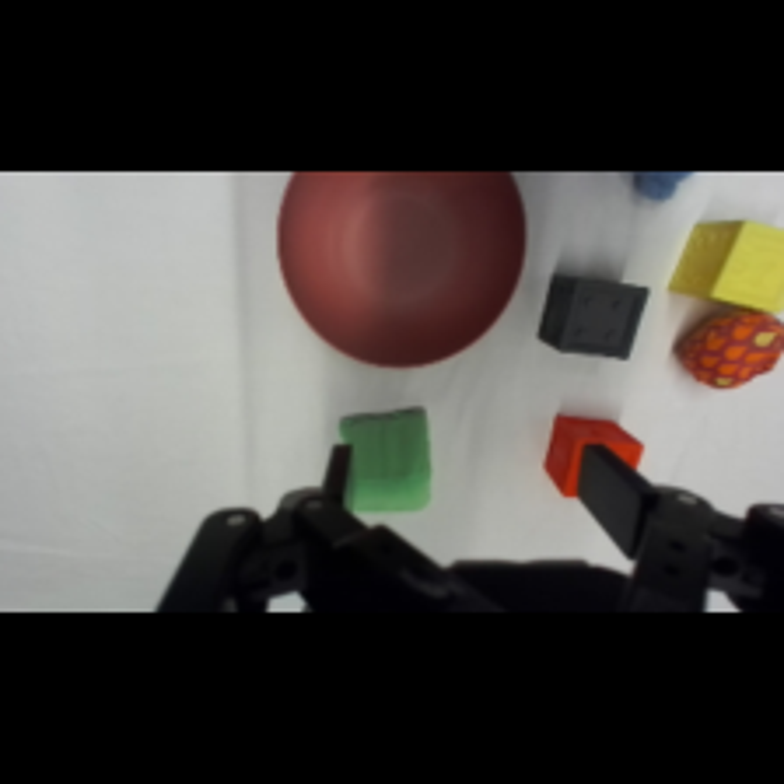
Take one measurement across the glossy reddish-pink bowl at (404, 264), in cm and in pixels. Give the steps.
Physical span ~ 17.4 cm
Edge pixels: (281, 269), (519, 269)
Span in the image = 519 - 281 = 238 px
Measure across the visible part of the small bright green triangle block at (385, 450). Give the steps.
Physical span ~ 8.5 cm
Edge pixels: (383, 413), (390, 507)
Span in the image = sqrt((390 - 383)**2 + (507 - 413)**2) = 94 px
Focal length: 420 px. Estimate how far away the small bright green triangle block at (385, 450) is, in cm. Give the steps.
Distance from the camera = focal length * physical span / span in the image = 420 * 8.5 / 94 = 38.0 cm
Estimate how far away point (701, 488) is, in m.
0.422
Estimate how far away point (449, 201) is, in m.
0.338
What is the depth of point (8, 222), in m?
0.350
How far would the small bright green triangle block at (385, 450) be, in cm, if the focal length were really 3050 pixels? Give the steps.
Distance from the camera = focal length * physical span / span in the image = 3050 * 8.5 / 94 = 275.8 cm
